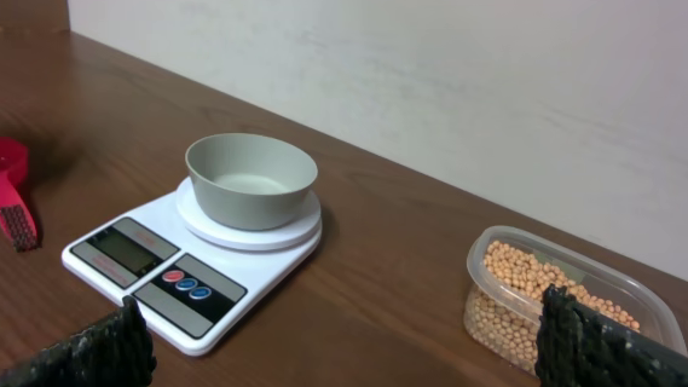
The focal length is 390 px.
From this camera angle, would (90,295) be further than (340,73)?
No

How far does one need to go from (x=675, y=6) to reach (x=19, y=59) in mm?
1008

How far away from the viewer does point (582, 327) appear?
7.7 cm

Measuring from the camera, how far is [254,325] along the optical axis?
0.306m

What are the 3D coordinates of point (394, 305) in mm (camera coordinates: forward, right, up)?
(360, 46, -103)

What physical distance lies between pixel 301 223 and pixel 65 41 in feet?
2.746

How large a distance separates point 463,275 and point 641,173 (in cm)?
31.0

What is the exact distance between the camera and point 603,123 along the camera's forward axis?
52.6cm

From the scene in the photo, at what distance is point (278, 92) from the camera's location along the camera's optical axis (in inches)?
28.13

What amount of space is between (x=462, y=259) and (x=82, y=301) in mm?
367

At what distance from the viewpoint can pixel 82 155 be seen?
0.469 meters

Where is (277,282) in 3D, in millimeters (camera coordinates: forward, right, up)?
(334, -57, -76)

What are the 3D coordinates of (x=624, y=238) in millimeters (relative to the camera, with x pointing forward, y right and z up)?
(563, 401, -65)

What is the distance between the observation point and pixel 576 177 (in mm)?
562

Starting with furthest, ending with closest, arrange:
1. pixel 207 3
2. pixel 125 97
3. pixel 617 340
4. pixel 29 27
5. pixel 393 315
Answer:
pixel 29 27 > pixel 207 3 > pixel 125 97 > pixel 393 315 > pixel 617 340

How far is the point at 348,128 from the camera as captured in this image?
2.236 ft

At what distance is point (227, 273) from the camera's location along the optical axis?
31.8 cm

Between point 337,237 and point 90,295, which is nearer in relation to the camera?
point 90,295

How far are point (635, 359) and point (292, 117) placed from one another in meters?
0.692

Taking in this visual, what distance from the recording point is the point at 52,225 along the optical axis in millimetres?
354

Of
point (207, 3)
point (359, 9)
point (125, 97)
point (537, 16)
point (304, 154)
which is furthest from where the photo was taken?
point (207, 3)

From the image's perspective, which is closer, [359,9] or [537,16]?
[537,16]

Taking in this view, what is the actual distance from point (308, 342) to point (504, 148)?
0.431 m
